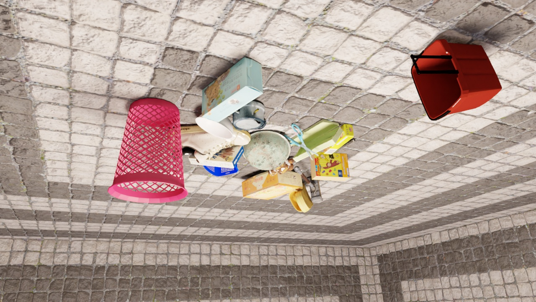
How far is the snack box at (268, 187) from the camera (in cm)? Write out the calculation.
Edges: (242, 193), (300, 175)
Real span across the line of sight ~ 23.8 cm
Span in the image = sqrt((300 - 242)**2 + (193 - 175)**2) = 61 px
Focal length ~ 380 px
Distance = focal length * real span / span in the image = 380 * 23.8 / 61 = 148.3 cm
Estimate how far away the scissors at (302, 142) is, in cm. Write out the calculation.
Edges: (291, 124), (317, 155)
Real span across the line of sight ~ 12.2 cm
Span in the image = sqrt((317 - 291)**2 + (155 - 124)**2) = 40 px
Distance = focal length * real span / span in the image = 380 * 12.2 / 40 = 115.9 cm
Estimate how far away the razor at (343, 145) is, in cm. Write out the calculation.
Edges: (329, 156), (355, 138)
Real span across the line of sight ~ 10.2 cm
Span in the image = sqrt((355 - 329)**2 + (156 - 138)**2) = 32 px
Distance = focal length * real span / span in the image = 380 * 10.2 / 32 = 121.1 cm
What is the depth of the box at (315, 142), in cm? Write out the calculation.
Edges: (293, 157), (342, 131)
Real span across the line of sight ~ 17.0 cm
Span in the image = sqrt((342 - 293)**2 + (157 - 131)**2) = 55 px
Distance = focal length * real span / span in the image = 380 * 17.0 / 55 = 117.5 cm
